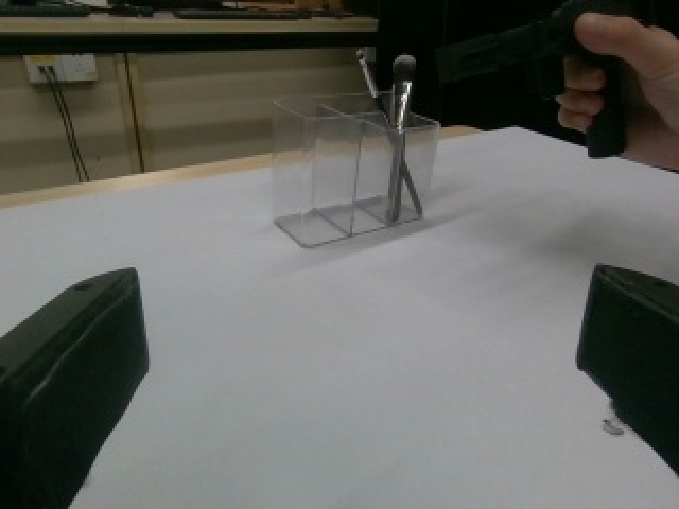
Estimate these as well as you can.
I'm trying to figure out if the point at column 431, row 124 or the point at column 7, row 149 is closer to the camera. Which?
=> the point at column 431, row 124
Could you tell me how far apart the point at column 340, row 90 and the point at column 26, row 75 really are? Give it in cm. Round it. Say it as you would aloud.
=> one hundred twelve centimetres
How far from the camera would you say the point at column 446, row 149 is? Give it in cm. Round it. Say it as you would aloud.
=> sixty centimetres
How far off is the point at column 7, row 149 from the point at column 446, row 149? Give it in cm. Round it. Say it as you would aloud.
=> one hundred twenty-six centimetres
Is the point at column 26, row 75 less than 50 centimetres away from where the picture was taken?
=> no
